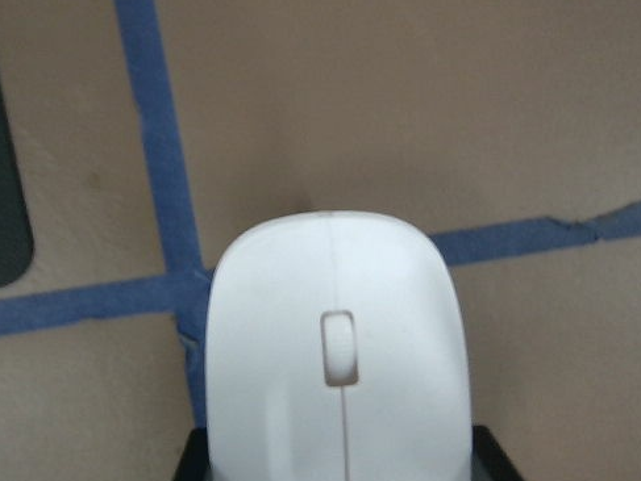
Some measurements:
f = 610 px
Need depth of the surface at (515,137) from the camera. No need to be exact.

around 170 mm

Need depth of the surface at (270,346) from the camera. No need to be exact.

around 134 mm

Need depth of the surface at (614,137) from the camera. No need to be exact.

around 173 mm

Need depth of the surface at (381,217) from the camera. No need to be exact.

around 142 mm

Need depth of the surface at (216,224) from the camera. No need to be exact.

around 164 mm

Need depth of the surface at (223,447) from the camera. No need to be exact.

around 134 mm

